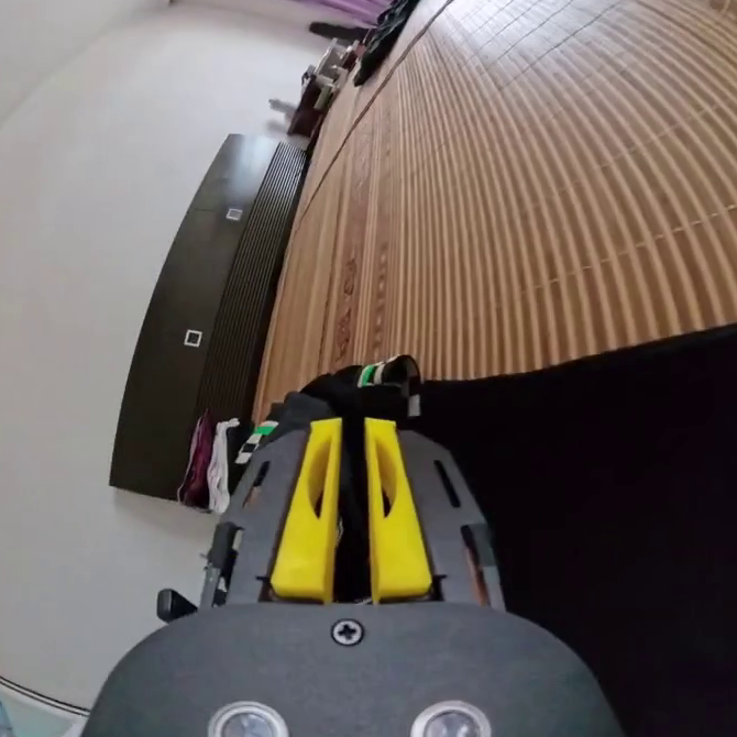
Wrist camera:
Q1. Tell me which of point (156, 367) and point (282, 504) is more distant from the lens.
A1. point (156, 367)

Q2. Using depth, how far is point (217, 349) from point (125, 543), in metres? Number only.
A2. 1.13

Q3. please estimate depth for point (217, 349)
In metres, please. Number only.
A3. 1.46

